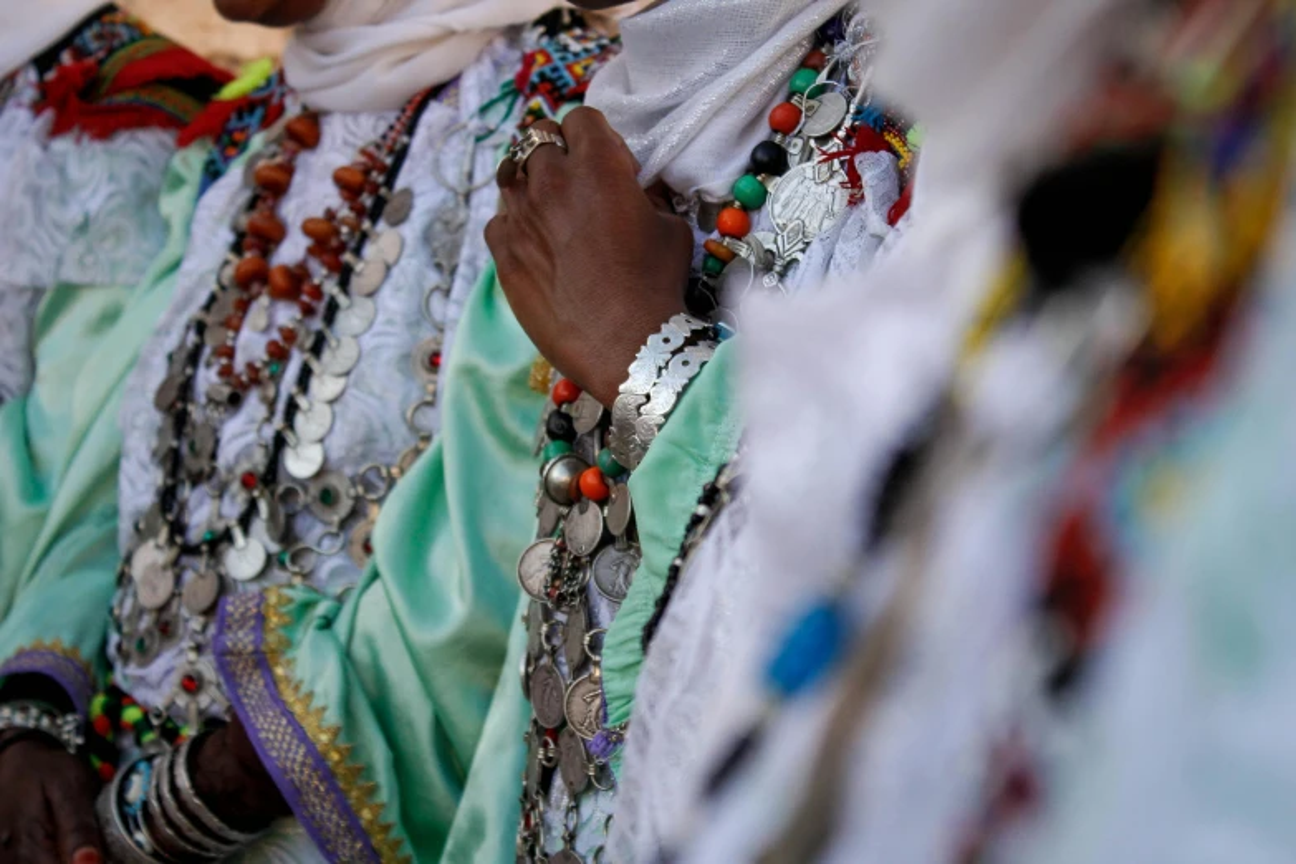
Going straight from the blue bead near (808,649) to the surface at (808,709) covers 0.013 meters.
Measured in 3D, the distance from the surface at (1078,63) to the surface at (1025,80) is 0.012 meters.
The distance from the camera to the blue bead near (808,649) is 0.425 meters.
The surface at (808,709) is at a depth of 0.423 meters.
